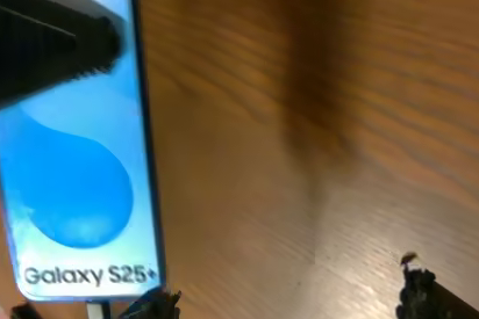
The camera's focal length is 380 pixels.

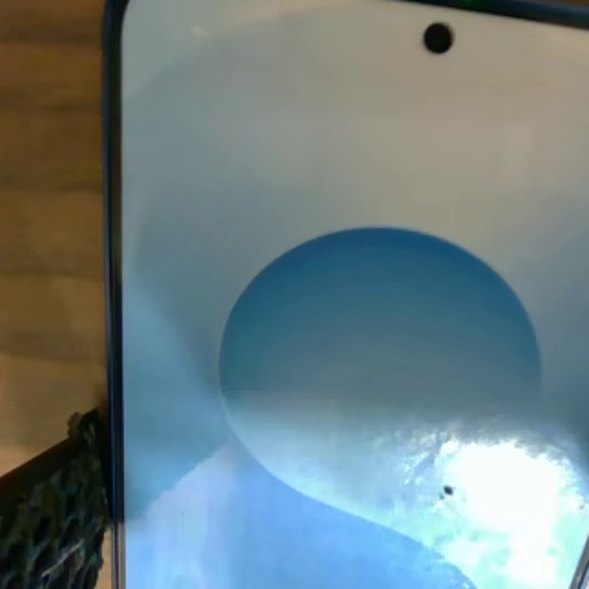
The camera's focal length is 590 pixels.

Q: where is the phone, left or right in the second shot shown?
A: right
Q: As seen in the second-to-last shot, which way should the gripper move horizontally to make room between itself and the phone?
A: right
